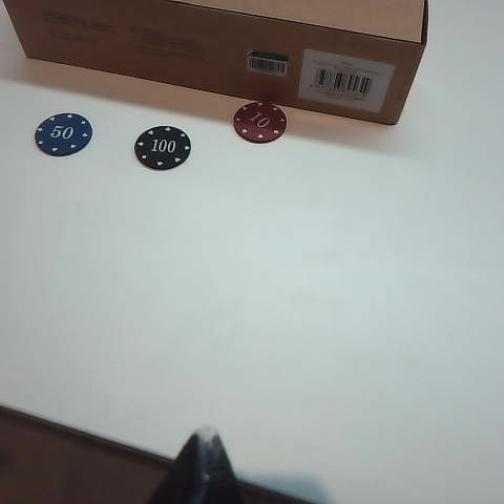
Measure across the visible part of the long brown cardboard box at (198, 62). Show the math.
Real size ≈ 27.0 cm
Endpoints: (54, 62), (420, 62)
Apparent size = 420 - 54 = 366 px
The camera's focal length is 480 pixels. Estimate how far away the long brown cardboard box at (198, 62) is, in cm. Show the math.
Distance from the camera = focal length * real size / apparent size = 480 * 27.0 / 366 = 35.4 cm
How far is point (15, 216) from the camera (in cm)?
30.1
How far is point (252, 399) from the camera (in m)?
0.247
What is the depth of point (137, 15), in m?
0.322
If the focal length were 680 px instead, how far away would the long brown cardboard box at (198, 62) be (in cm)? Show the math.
Distance from the camera = focal length * real size / apparent size = 680 * 27.0 / 366 = 50.2 cm
